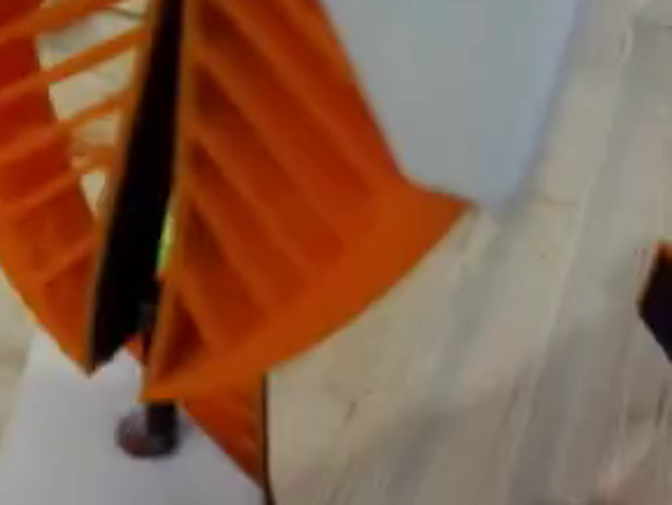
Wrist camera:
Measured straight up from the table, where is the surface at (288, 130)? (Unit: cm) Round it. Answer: 24 cm
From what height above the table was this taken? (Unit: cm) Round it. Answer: 28 cm
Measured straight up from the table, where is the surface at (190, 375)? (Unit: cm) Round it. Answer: 20 cm
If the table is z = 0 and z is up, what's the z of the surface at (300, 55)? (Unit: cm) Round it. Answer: 25 cm
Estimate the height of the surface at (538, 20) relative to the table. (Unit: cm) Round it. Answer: 26 cm
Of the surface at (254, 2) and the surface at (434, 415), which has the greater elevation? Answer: the surface at (254, 2)
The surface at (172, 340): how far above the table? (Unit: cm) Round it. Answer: 21 cm
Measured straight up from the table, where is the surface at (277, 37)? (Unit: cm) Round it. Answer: 25 cm
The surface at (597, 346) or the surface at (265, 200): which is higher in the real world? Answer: the surface at (265, 200)
